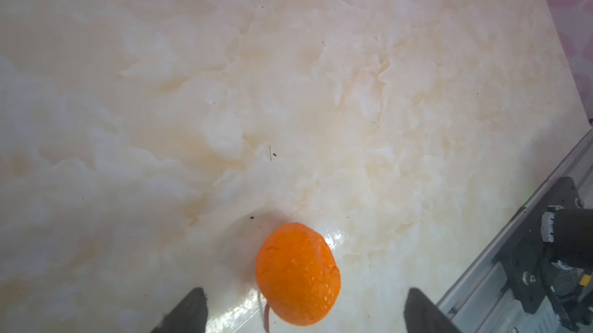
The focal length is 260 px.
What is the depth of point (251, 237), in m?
0.167
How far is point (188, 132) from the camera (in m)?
0.160
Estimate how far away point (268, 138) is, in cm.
18.2
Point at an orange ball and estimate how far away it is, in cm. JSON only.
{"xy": [298, 276], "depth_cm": 13.4}
